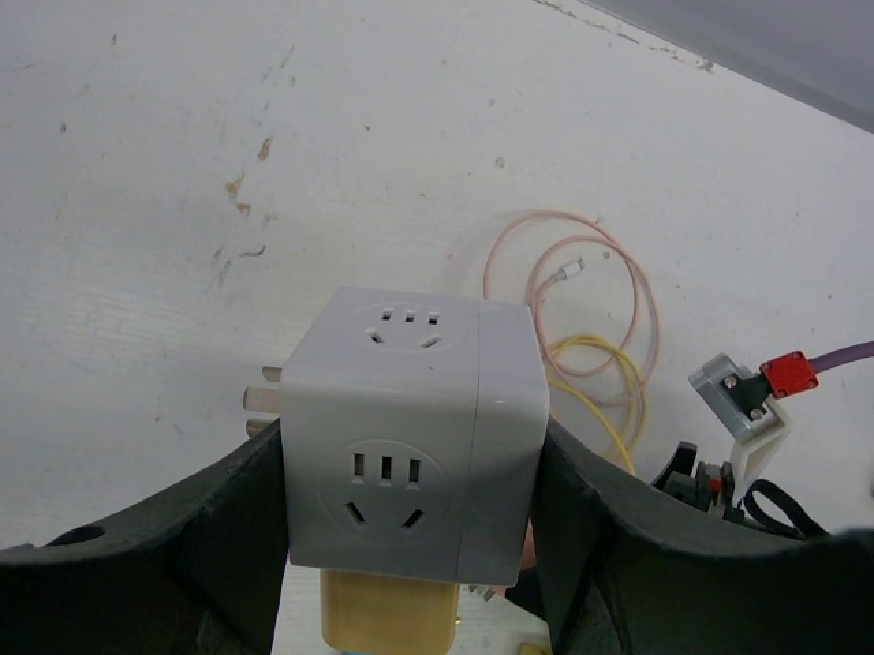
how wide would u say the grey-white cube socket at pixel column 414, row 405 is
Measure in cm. Approximately 5.7 cm.
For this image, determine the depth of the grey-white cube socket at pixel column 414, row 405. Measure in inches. The grey-white cube socket at pixel column 414, row 405 sits about 4.4 in away.
